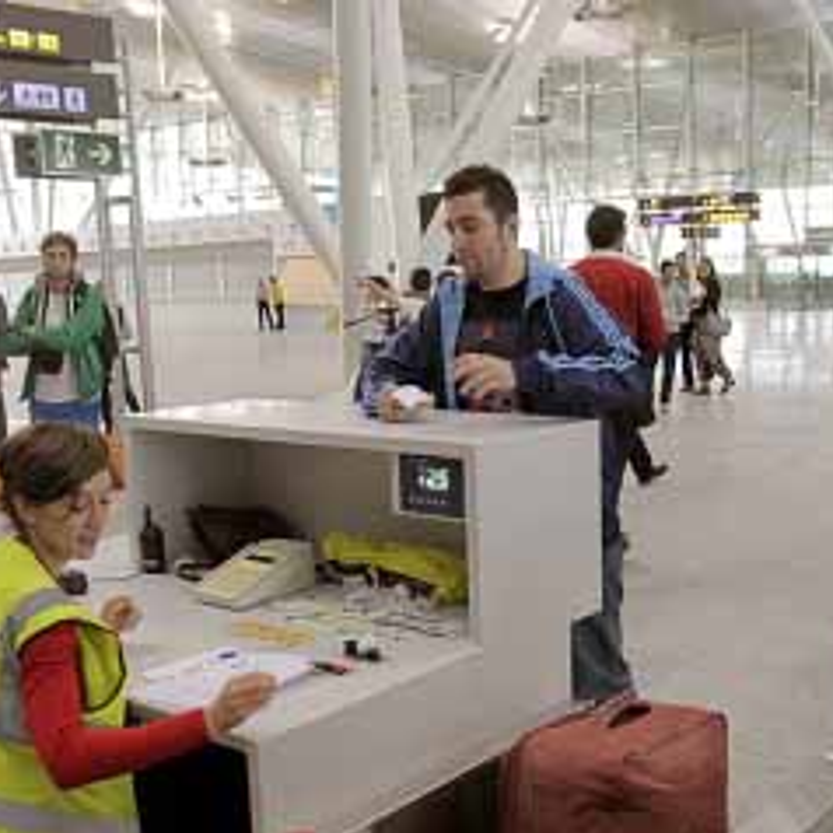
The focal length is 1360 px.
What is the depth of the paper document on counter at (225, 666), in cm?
245.9
